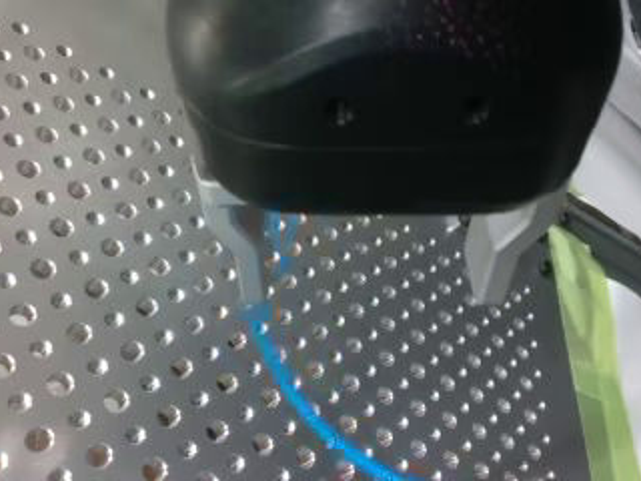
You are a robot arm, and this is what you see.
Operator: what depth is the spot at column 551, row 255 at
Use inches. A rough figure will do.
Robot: Roughly 17 in
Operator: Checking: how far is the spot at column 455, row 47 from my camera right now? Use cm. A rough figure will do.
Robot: Roughly 8 cm
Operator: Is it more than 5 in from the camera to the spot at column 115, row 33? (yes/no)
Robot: Yes
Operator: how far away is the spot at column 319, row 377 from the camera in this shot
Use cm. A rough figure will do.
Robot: Roughly 27 cm
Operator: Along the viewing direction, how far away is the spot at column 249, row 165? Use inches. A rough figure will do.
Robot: Roughly 4 in
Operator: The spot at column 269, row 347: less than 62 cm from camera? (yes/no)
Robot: Yes
